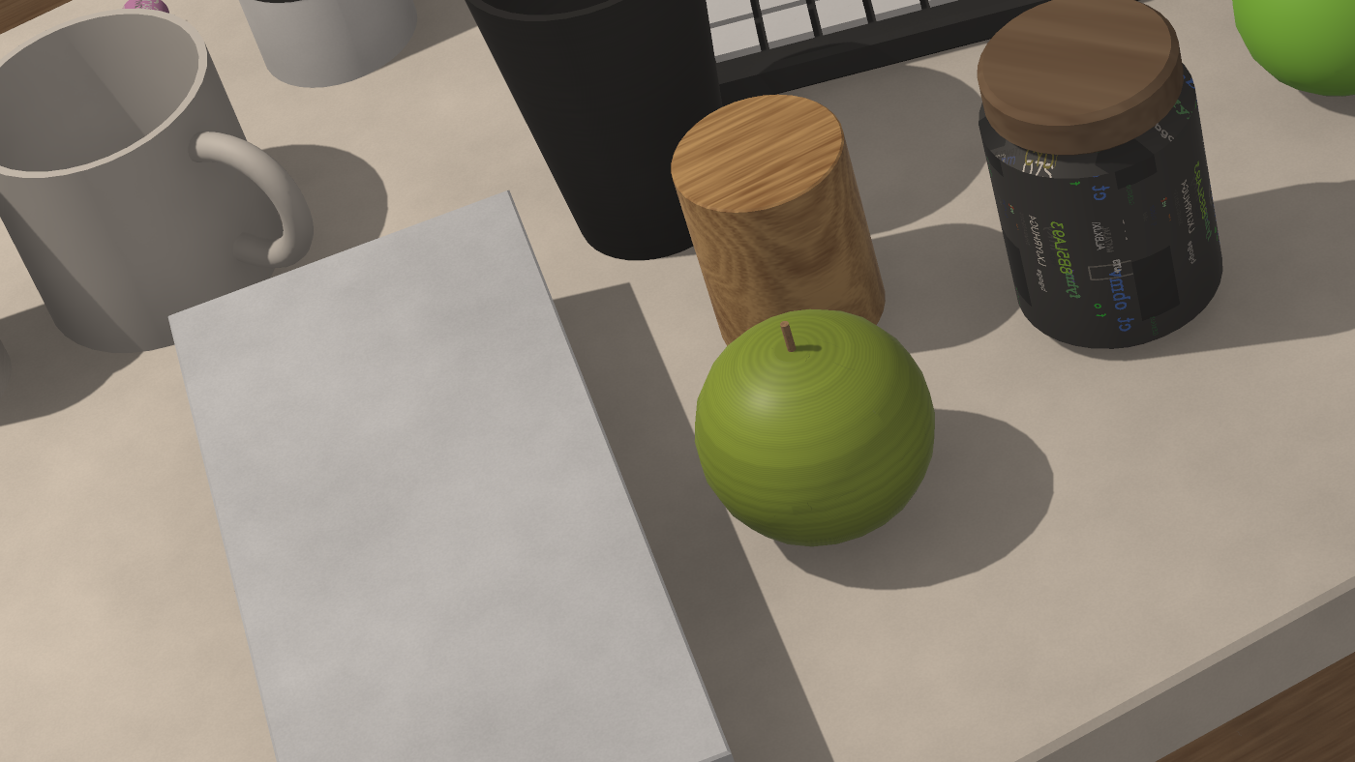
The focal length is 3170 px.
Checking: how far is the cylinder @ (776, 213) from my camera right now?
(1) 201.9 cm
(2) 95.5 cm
2
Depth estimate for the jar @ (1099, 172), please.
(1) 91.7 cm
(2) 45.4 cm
1
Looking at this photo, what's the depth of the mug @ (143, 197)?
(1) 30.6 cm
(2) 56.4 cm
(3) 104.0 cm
3
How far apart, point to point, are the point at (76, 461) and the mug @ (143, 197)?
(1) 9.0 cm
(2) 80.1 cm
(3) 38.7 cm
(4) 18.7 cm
1
